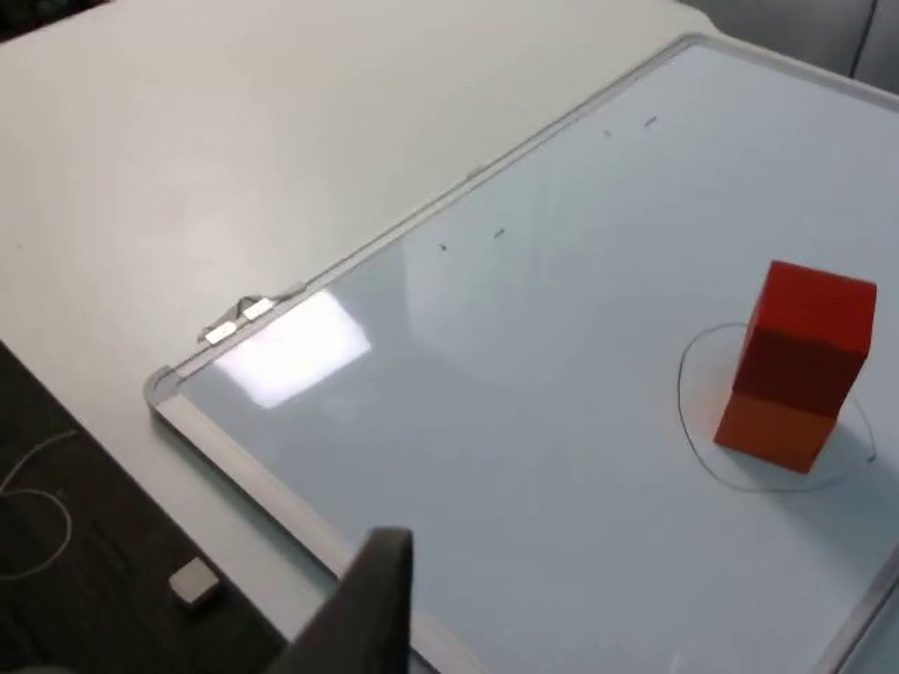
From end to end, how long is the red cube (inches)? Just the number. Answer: 4.1
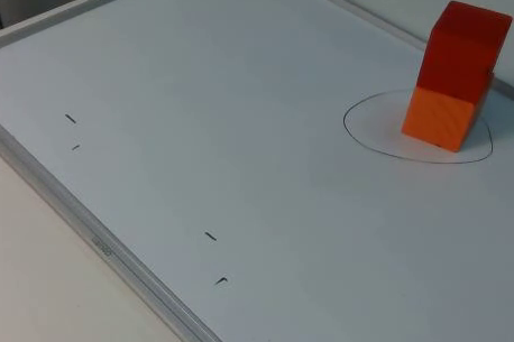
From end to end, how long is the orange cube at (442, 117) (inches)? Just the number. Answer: 4.4
